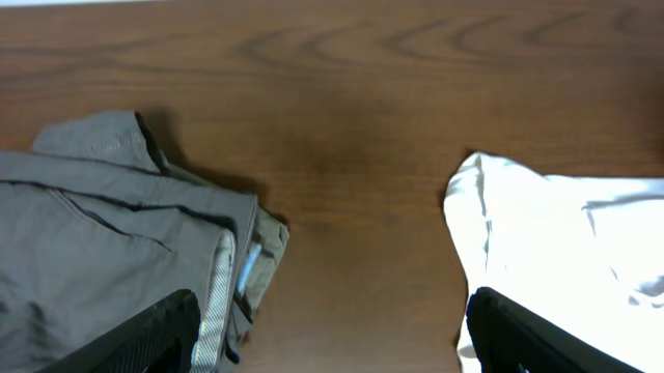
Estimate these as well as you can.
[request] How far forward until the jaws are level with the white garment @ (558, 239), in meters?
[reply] 0.236 meters
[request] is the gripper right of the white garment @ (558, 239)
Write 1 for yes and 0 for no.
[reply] 0
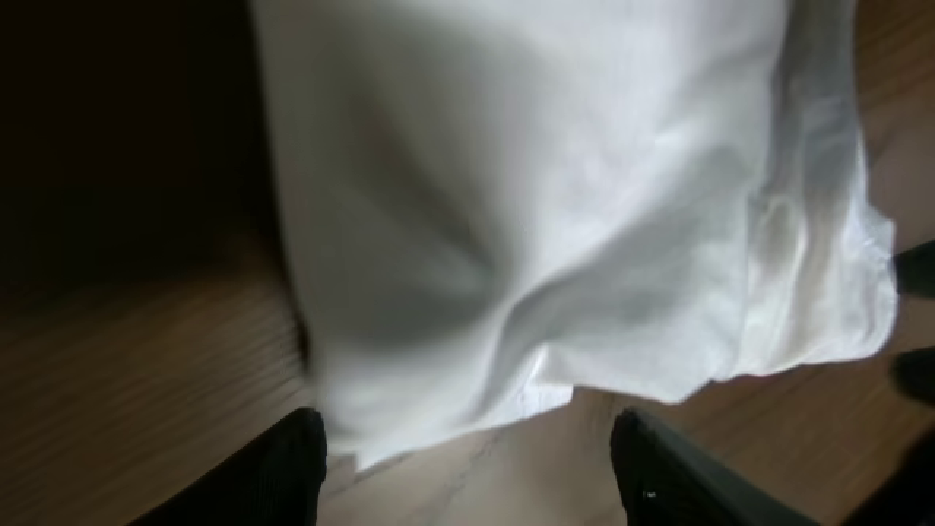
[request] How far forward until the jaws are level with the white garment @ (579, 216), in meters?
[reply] 0.053 meters
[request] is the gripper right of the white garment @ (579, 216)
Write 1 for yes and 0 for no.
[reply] 0
